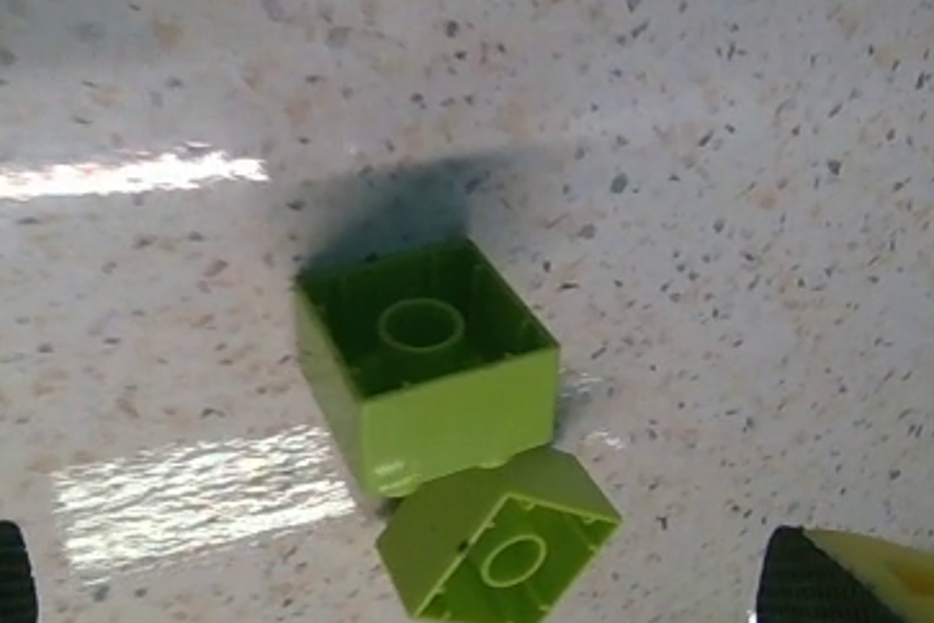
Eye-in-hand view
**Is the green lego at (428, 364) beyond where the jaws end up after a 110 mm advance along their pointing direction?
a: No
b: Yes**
a: No

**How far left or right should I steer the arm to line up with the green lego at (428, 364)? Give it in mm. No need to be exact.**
Right 5 mm.

